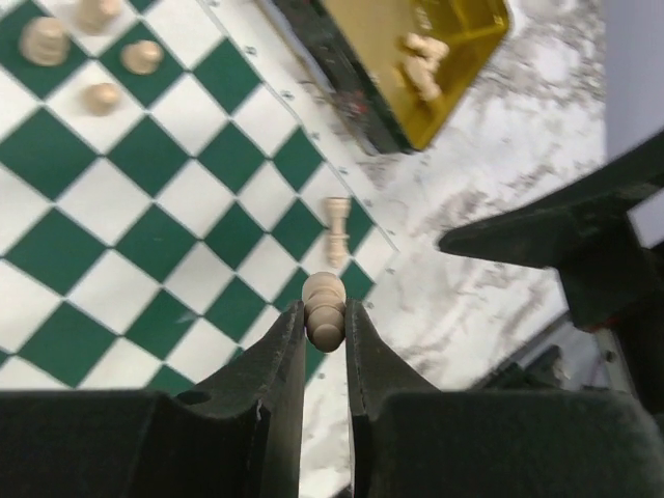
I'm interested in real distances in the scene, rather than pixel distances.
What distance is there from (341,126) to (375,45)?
0.073 meters

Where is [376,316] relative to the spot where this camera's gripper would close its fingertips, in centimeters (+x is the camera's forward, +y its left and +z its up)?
(25.3, -4.2, -4.0)

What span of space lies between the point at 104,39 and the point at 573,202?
25.9 centimetres

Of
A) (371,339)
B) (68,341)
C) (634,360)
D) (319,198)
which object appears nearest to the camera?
(371,339)

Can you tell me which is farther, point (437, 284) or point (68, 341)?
point (437, 284)

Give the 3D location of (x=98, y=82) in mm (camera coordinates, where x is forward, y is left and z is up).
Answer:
(253, 129, 92)

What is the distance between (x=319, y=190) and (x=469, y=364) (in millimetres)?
284

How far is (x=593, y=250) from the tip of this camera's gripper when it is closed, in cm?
15.7

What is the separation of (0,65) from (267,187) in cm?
15.8

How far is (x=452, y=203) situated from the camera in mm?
447

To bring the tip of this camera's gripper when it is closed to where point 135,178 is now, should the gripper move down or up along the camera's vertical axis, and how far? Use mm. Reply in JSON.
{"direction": "up", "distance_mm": 62}

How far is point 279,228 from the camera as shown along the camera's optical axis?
33.2cm

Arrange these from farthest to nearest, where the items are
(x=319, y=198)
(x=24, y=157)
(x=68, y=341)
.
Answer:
(x=319, y=198), (x=68, y=341), (x=24, y=157)

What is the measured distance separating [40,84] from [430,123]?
264 mm

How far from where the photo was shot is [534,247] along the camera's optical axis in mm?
225

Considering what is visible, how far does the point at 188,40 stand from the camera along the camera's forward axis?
279mm

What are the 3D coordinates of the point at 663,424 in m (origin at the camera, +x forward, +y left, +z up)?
(0.150, -0.116, -0.062)

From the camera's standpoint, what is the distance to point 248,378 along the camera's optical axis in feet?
0.274

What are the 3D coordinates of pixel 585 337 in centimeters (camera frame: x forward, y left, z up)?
(66.4, -38.6, -13.5)

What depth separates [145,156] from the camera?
10.70 inches

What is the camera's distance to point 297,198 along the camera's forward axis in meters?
0.338

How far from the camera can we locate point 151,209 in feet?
0.909

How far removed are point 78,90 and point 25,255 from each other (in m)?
0.093

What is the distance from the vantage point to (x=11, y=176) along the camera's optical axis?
23.5 cm

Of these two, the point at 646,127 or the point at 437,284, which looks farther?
the point at 646,127

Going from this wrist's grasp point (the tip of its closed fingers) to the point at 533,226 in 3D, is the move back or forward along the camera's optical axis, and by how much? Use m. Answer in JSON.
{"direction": "forward", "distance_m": 0.061}

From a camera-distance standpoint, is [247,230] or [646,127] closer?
[247,230]
